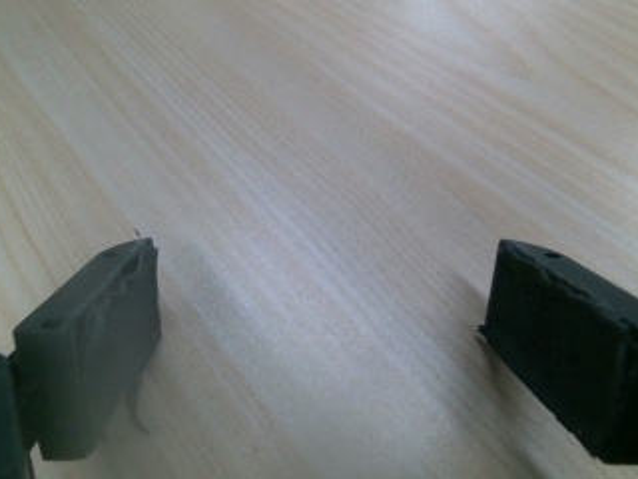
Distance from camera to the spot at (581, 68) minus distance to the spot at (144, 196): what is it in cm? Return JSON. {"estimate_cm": 3.6}
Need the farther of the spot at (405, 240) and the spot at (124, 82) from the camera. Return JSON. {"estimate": "spot at (124, 82)"}
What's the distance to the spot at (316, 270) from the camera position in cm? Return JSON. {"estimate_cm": 11.1}
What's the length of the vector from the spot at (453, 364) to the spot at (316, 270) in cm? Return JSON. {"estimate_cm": 3.9}
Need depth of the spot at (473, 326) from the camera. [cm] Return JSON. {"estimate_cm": 10.7}
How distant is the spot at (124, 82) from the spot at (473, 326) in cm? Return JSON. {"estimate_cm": 12.9}
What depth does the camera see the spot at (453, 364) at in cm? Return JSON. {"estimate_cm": 10.2}
